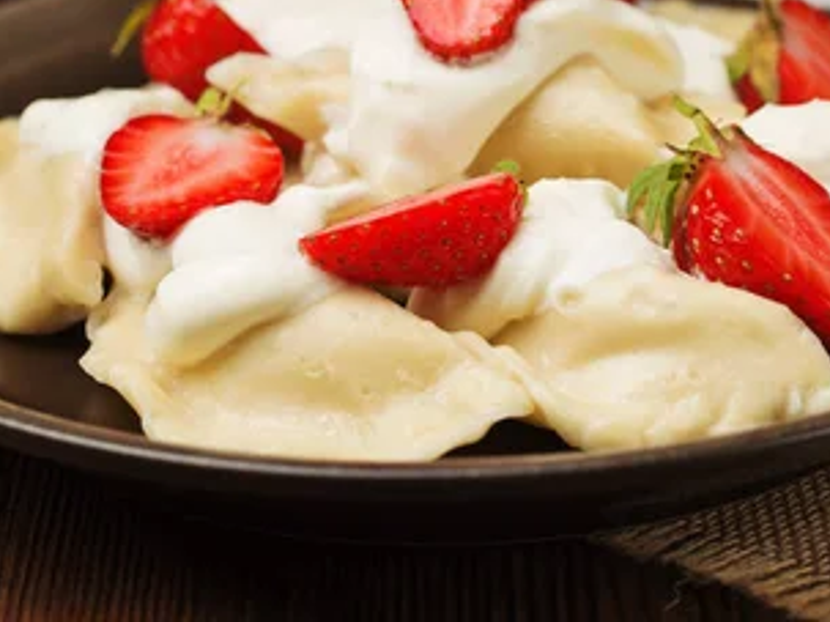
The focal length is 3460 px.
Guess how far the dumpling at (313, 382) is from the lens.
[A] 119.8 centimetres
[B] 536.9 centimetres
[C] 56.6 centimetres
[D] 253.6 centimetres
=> [C] 56.6 centimetres
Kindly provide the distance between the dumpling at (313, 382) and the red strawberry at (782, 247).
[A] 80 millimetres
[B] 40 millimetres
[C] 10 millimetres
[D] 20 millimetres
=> [A] 80 millimetres
